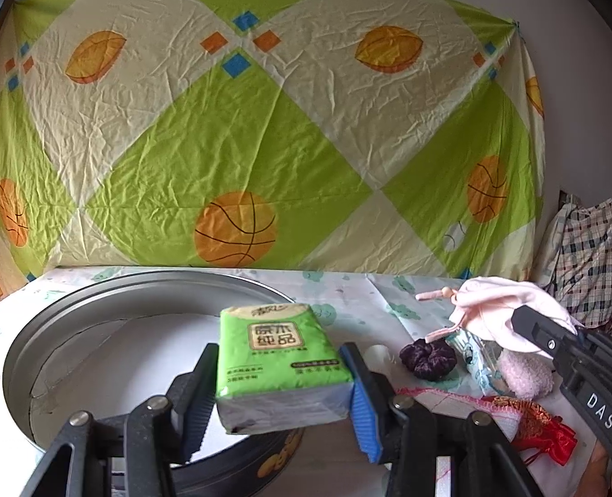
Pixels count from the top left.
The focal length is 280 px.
How far is the spot at pixel x=189, y=262 beyond the spot at pixel x=292, y=101 as seen from the camera?
Answer: Around 6.5 cm.
How far is the spot at pixel x=361, y=252 beyond the spot at pixel x=330, y=492 as seen from the camera?
Answer: Around 41.2 cm.
How far is the spot at pixel x=362, y=316 beyond the spot at pixel x=183, y=274 as seen from the camera?
Answer: Around 6.7 cm.
Along the viewing direction, how far away is the spot at pixel x=85, y=98?
Answer: Around 33.6 cm.
